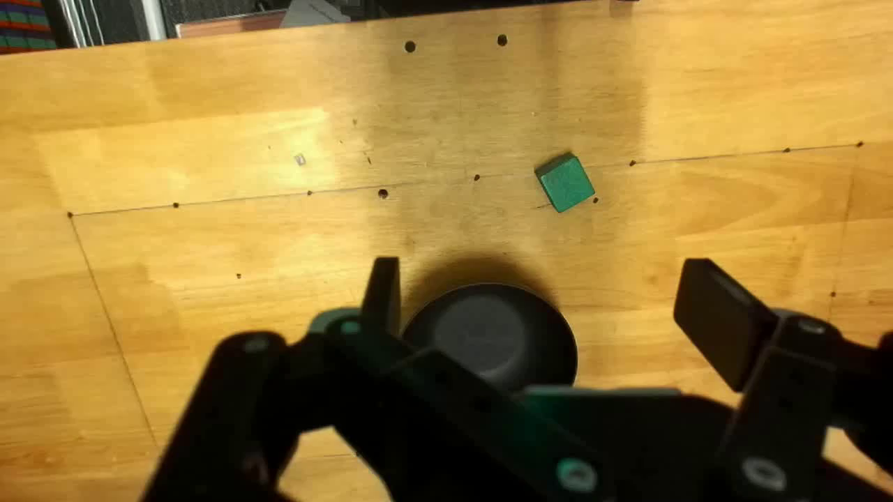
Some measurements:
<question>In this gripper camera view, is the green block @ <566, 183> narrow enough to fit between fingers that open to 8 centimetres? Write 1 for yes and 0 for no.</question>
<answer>1</answer>
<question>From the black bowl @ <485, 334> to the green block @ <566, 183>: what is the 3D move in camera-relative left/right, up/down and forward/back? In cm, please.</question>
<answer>right: 7.1 centimetres / up: 15.1 centimetres / back: 6.3 centimetres</answer>
